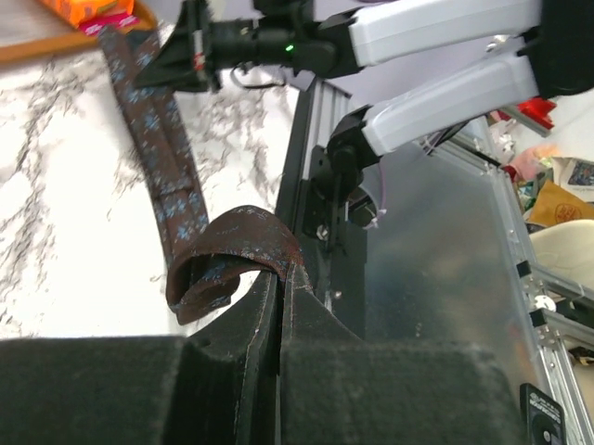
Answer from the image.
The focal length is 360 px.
(1) Taking 13in as the threshold, is pixel (247, 227) beyond it from the camera?
Solution: No.
(2) Depth-wise, pixel (576, 133) or pixel (394, 235): which comes first?
Solution: pixel (394, 235)
(3) How far does pixel (379, 260) lie from the point of view of this shot? Use inches. Round it.
Solution: 23
